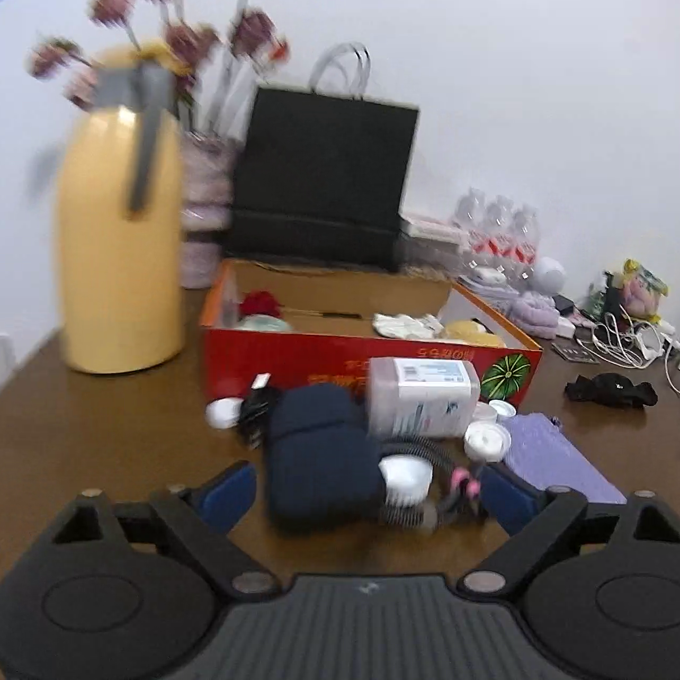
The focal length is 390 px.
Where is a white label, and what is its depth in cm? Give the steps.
Pixel: (423, 397)
Edges: (432, 436), (433, 359)
Span in the image = sqrt((433 - 432)^2 + (436 - 359)^2) = 77 px
Actual span ≈ 6.1 cm
Depth = focal length * actual span / span in the image = 390 * 6.1 / 77 = 30.9 cm
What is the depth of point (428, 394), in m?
0.28
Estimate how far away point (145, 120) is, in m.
0.21
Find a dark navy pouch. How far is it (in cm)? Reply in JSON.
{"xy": [317, 458], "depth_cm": 24.0}
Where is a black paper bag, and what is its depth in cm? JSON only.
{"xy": [322, 182], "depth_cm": 52.8}
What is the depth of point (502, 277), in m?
0.65
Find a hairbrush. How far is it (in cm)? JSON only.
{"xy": [412, 508], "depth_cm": 24.1}
